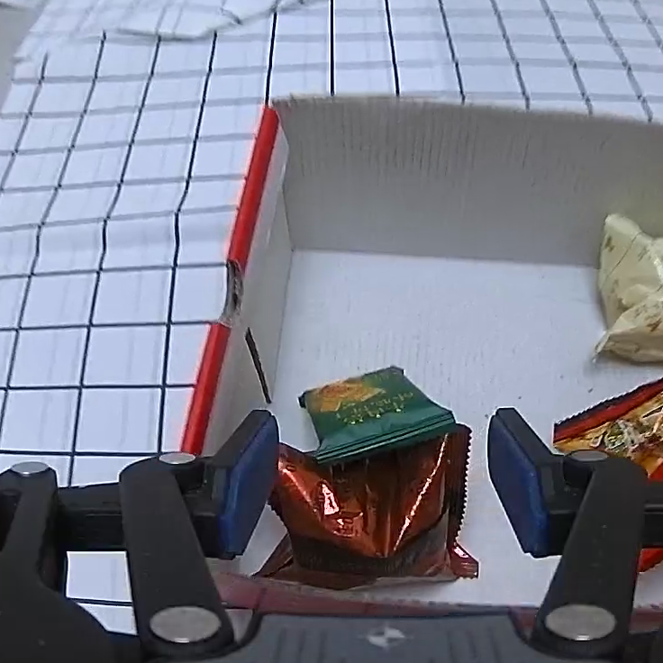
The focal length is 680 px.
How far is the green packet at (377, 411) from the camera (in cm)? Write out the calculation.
Physical span: about 4.7 cm
Edge pixels: (315, 428), (428, 398)
Span in the image = sqrt((428 - 315)^2 + (428 - 398)^2) = 117 px
Distance from the camera = focal length * physical span / span in the image = 680 * 4.7 / 117 = 27.3 cm
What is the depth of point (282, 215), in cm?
35.3
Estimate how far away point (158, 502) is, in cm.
8.7
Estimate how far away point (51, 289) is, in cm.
37.1
